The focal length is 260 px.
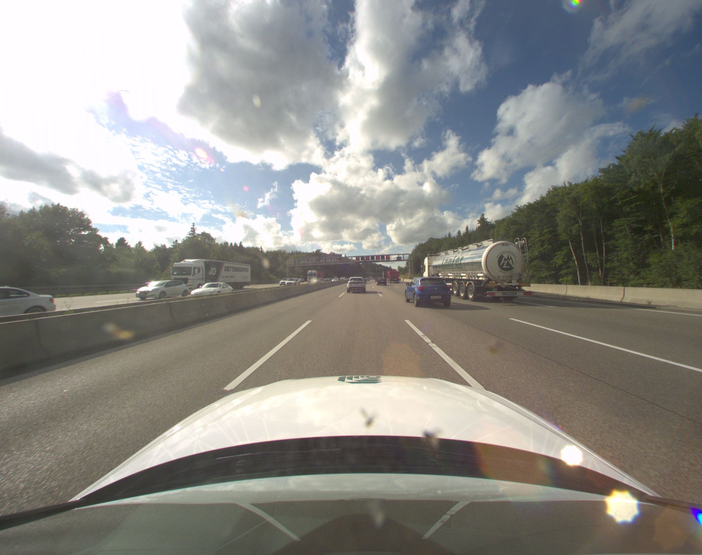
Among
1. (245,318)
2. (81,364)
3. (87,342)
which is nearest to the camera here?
(81,364)

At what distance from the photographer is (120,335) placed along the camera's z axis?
666cm

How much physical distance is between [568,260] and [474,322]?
164 feet

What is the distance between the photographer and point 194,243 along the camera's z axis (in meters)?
56.9

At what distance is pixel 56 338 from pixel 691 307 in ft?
66.9

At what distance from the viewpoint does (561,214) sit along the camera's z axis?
39.5 meters

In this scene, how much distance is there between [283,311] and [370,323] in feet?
17.7

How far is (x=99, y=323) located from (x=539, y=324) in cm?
1203

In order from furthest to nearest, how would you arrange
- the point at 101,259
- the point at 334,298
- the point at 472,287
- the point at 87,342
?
the point at 101,259 > the point at 334,298 > the point at 472,287 > the point at 87,342

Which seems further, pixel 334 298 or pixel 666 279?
pixel 666 279

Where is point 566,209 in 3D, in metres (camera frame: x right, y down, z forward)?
(30.23, -9.35, 37.63)

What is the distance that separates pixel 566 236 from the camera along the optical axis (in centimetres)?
3930

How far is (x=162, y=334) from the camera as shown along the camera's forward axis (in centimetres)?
746

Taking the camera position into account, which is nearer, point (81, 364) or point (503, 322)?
point (81, 364)

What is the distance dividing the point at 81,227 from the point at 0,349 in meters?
53.7

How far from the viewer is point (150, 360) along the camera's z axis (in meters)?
5.10

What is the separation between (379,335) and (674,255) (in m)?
35.7

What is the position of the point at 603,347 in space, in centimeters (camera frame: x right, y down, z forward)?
(517, 146, 547)

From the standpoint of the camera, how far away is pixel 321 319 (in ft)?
32.4

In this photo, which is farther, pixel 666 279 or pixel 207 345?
pixel 666 279

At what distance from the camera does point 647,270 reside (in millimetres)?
31714

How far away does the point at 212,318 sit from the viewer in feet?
35.0

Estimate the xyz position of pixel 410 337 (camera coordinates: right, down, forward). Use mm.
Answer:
(1391, 1533, 6662)
